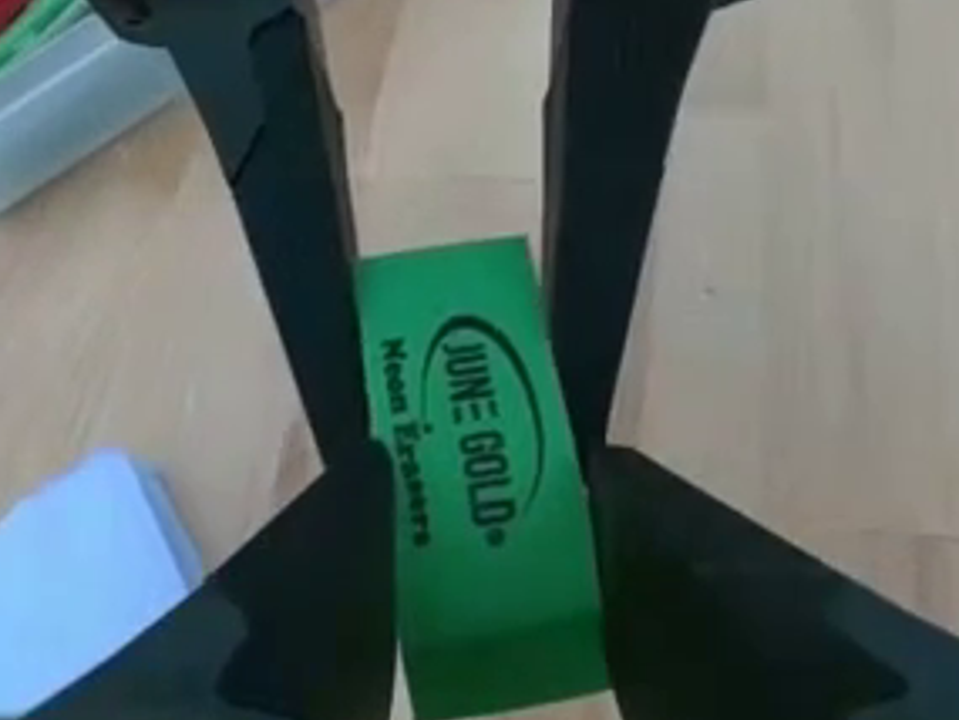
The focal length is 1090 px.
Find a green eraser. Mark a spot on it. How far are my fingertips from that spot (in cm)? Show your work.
Where the fingertips would meet: at (498, 499), depth ≈ 11.0 cm
Green eraser: at (499, 580), depth ≈ 10.2 cm
Forward = object depth - fingertip depth = 10.2 - 11.0 = -0.8 cm
Right of the fingertips ≈ -0.1 cm
Down from the fingertips ≈ 0.6 cm
Total distance = √(forward² + right² + down²) = √((-0.8)² + (-0.1)² + 0.6²) = 1.0 cm
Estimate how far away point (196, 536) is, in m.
0.217
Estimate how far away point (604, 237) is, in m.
0.114
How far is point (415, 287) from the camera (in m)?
0.119
